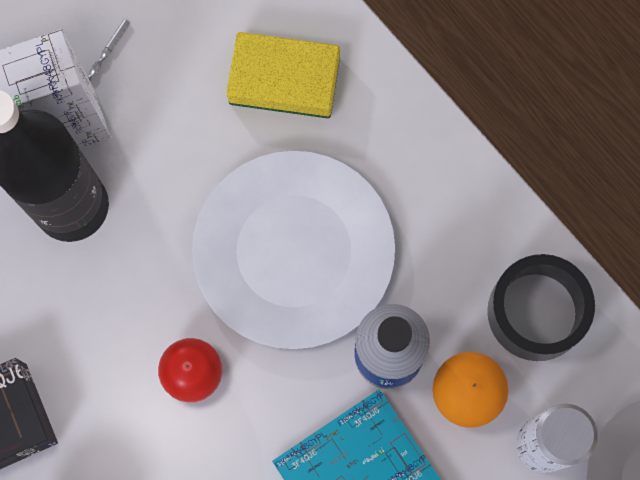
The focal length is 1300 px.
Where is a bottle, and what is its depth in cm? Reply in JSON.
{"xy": [49, 174], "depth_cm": 110.6}
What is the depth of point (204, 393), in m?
1.220
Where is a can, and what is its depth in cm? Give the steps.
Position in the image: (557, 438)
Edge pixels: (543, 412), (569, 465)
Size in the image = sqrt((569 - 543)**2 + (465 - 412)**2) = 59 px
Physical size ~ 5.0 cm
Distance = focal length * physical size / size in the image = 1300 * 5.0 / 59 = 110.2 cm
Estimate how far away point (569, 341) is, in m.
1.219
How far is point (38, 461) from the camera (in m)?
1.248
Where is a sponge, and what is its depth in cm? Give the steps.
Position in the image: (283, 75)
Edge pixels: (231, 67), (335, 82)
Size in the image = sqrt((335 - 231)**2 + (82 - 67)**2) = 105 px
Physical size ~ 10.5 cm
Distance = focal length * physical size / size in the image = 1300 * 10.5 / 105 = 130.0 cm
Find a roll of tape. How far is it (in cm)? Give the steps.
Position in the image: (559, 274)
Edge pixels: (502, 345), (578, 270)
Size in the image = sqrt((578 - 502)**2 + (345 - 270)**2) = 107 px
Physical size ~ 10.2 cm
Distance = focal length * physical size / size in the image = 1300 * 10.2 / 107 = 123.9 cm
